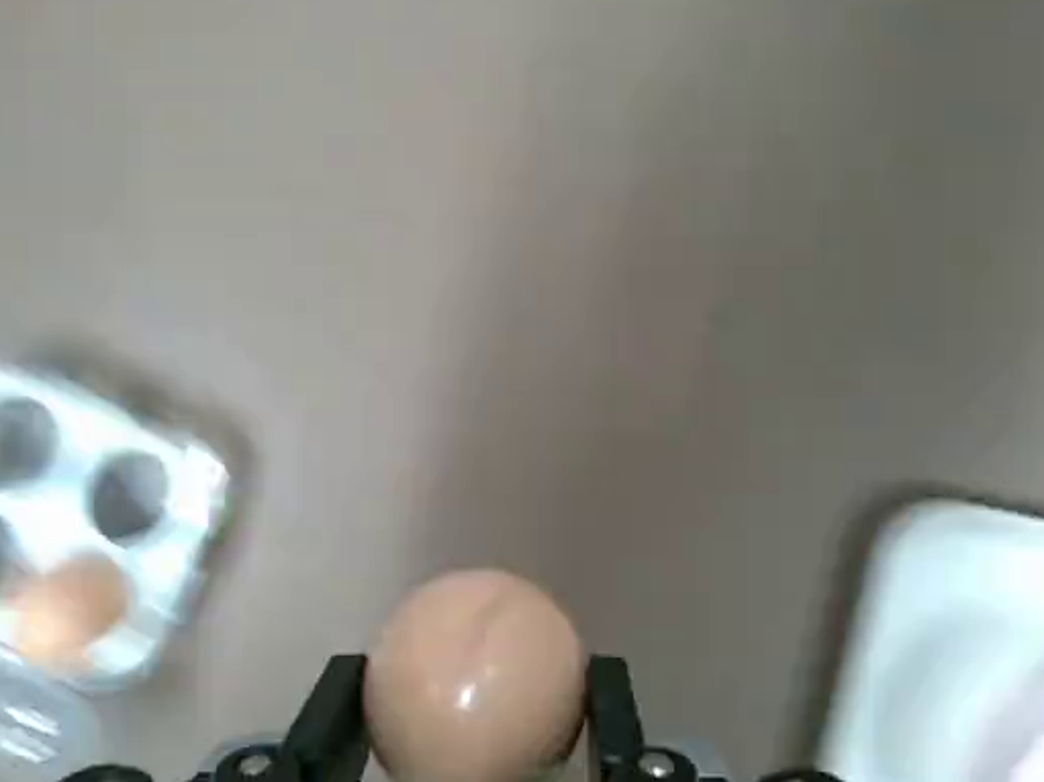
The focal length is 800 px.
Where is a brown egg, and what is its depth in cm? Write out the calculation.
Position in the image: (475, 664)
Edge pixels: (364, 693), (581, 693)
Size in pixels = 581 - 364 = 217 px
Actual size ≈ 3.8 cm
Distance = focal length · actual size / size in pixels = 800 · 3.8 / 217 = 14.0 cm
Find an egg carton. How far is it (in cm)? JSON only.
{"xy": [31, 470], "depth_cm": 30.8}
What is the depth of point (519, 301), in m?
0.33
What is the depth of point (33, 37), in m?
0.31
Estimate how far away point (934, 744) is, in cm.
36.2
